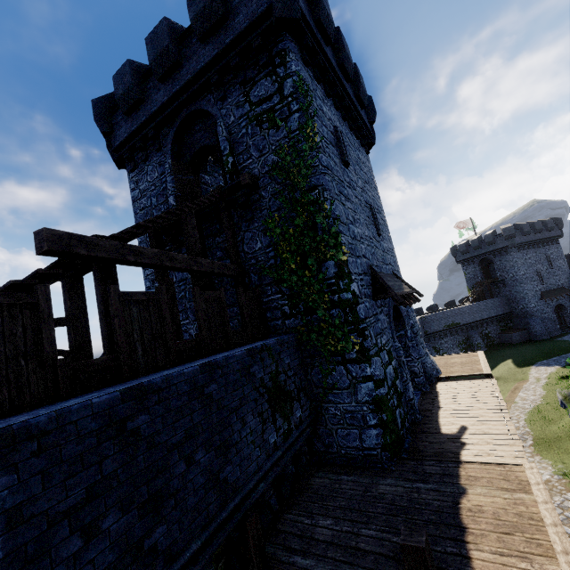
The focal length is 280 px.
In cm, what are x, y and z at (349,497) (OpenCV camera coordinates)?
(154, 506, 679)

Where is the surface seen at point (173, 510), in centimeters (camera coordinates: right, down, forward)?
(-161, 326, 412)

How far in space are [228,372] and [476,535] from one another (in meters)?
5.31

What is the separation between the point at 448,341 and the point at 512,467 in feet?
132

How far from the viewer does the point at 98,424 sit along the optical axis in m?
3.55

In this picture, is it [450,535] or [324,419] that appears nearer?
[450,535]

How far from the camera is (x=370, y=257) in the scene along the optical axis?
1109cm

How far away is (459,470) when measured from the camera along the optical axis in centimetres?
688

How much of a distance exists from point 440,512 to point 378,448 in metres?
2.27

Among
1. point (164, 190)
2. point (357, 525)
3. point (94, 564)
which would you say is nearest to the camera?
point (94, 564)

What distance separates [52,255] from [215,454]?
4.34 metres

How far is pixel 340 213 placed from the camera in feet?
30.3

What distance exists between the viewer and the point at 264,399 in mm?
6766

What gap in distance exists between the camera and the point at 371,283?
33.8ft

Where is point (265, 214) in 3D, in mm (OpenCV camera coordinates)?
(-663, -2453, 9875)

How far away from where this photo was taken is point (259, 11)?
370 inches

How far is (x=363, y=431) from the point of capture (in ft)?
26.7

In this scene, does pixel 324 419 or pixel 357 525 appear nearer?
pixel 357 525

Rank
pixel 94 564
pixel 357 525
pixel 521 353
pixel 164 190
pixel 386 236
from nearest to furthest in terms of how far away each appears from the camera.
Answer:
pixel 94 564 < pixel 357 525 < pixel 164 190 < pixel 386 236 < pixel 521 353

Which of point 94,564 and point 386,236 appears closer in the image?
point 94,564

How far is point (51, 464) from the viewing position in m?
3.06

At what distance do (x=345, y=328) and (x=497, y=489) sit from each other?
472cm

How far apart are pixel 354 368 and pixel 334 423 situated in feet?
6.15
